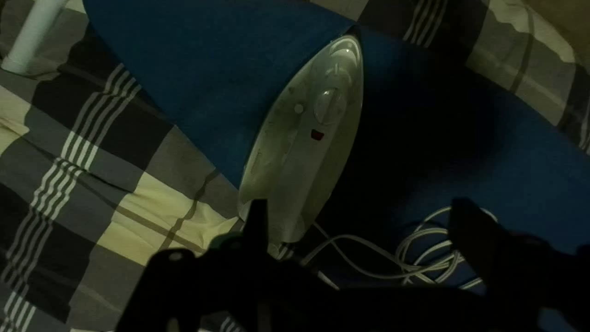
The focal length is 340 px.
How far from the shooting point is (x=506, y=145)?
434 millimetres

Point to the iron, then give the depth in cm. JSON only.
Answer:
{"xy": [299, 147], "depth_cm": 41.2}

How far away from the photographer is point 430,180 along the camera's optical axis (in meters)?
0.444

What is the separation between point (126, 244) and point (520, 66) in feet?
1.908

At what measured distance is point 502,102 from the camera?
0.423 m

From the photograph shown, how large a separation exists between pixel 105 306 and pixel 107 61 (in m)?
0.333

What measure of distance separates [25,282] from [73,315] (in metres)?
0.077

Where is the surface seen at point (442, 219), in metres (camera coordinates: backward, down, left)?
(-0.453, 0.069, -0.195)

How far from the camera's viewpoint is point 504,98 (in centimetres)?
42.2

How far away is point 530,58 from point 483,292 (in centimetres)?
32.5

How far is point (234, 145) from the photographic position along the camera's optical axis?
432mm

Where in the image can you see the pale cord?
[433, 266]

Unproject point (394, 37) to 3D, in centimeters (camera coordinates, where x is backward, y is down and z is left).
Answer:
(-42.2, -16.3, -12.1)

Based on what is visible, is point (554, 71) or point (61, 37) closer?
point (61, 37)

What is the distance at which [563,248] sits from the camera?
0.464 m

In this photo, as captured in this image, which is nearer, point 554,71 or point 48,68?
point 48,68

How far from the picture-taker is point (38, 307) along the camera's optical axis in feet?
1.538

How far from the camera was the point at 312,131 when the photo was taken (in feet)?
1.327
